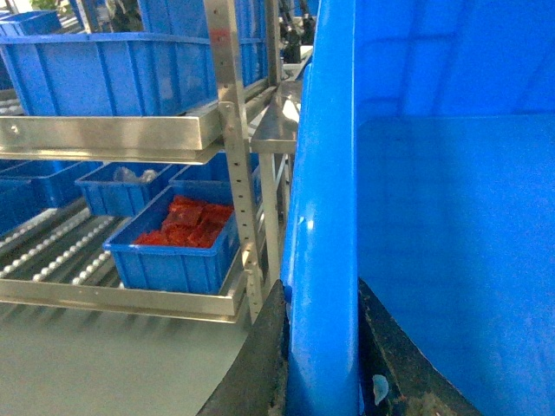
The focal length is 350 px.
1. Estimate the depth separation of the spot at (149,224) relative to the spot at (407,317).
106.5 centimeters
2. distance the spot at (372,321) and the spot at (108,65)
81.0 centimeters
3. Which one's nearer, the spot at (481,37) or the spot at (531,172)?
the spot at (481,37)
4. What is the distance between the spot at (481,37) and the spot at (407,317), measured point to point?
19.0 centimeters
5. How far into the scene is the spot at (108,65), counting from the camera?
70.9 centimeters
6. the depth at the spot at (401,66)?
26.0 centimeters
7. Need depth of the spot at (372,321) from the camera.
7.5 centimeters
